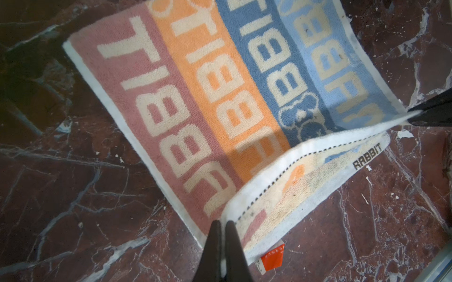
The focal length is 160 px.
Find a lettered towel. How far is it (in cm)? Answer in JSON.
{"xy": [247, 97], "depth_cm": 16.1}
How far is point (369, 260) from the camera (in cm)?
19.0
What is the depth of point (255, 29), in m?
0.17
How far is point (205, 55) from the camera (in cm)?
15.6
